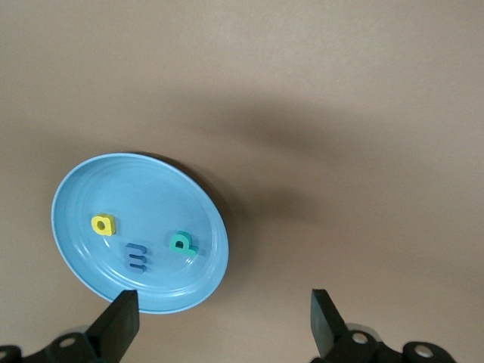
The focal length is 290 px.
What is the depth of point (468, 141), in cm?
25.8
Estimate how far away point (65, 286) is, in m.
0.384
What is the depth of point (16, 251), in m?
0.371
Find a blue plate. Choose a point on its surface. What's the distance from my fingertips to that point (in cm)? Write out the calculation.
Where the fingertips would meet: at (225, 295), depth ~ 16.4 cm
Blue plate: at (165, 251), depth ~ 33.5 cm
Forward = object depth - fingertip depth = 33.5 - 16.4 = 17.1 cm
Right of the fingertips ~ -8.0 cm
Down from the fingertips ~ 1.4 cm
Straight-line distance = sqrt(forward**2 + right**2 + down**2) = sqrt(17.1**2 + (-8.0)**2 + 1.4**2) = 18.9 cm
